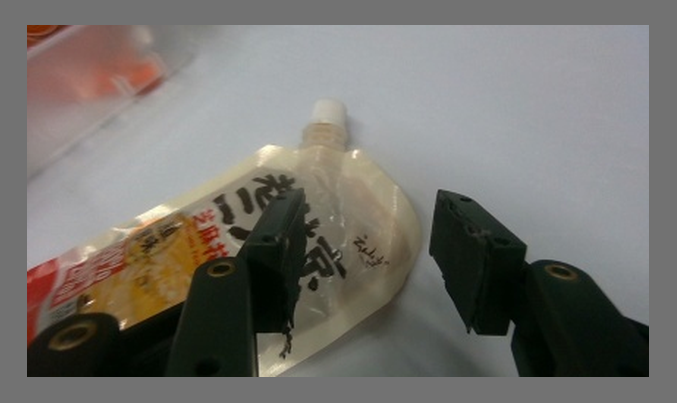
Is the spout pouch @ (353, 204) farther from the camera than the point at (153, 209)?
Nope
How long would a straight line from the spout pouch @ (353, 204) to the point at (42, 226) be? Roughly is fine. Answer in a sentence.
The distance of the spout pouch @ (353, 204) from the point at (42, 226) is about 0.16 meters.
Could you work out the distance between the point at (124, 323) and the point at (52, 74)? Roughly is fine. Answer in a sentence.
The estimated distance from the point at (52, 74) to the point at (124, 323) is 0.14 meters.
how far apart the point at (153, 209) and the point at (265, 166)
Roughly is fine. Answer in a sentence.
Going straight from the point at (153, 209) to the point at (265, 166) covers 0.06 meters.
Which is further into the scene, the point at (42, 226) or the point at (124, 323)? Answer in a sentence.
Between the point at (42, 226) and the point at (124, 323), the greater distance from the camera belongs to the point at (42, 226).
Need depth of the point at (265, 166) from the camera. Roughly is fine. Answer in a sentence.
Measured from the camera, the point at (265, 166) is 0.15 meters away.
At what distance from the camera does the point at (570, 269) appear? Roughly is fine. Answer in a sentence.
Along the camera's viewing axis, the point at (570, 269) is 0.07 meters out.
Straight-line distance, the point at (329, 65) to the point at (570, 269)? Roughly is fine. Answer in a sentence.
The actual distance between the point at (329, 65) and the point at (570, 269) is close to 0.17 meters.
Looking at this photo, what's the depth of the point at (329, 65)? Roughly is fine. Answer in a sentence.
The depth of the point at (329, 65) is 0.20 meters.
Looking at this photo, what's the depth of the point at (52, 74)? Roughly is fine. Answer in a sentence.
The distance from the camera to the point at (52, 74) is 0.16 meters.
